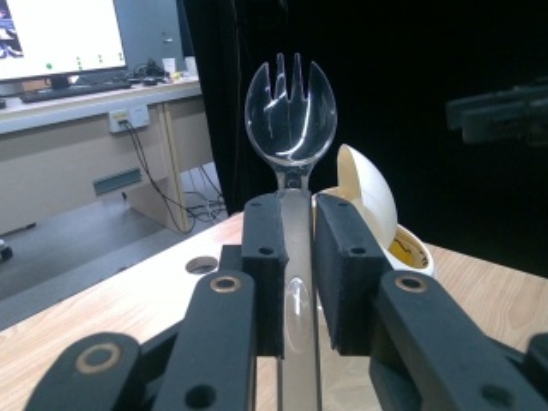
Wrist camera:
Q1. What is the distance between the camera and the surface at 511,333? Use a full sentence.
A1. Seen from the camera, the surface at 511,333 lies at a depth of 41.0 cm.

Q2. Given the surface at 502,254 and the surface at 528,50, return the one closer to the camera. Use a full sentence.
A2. Of the surface at 502,254 and the surface at 528,50, nearest the camera position is the surface at 528,50.

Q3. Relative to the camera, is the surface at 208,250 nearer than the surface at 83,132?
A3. yes

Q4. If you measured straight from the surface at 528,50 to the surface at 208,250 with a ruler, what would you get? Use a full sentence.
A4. The real-world distance between the surface at 528,50 and the surface at 208,250 is approximately 87.5 cm.

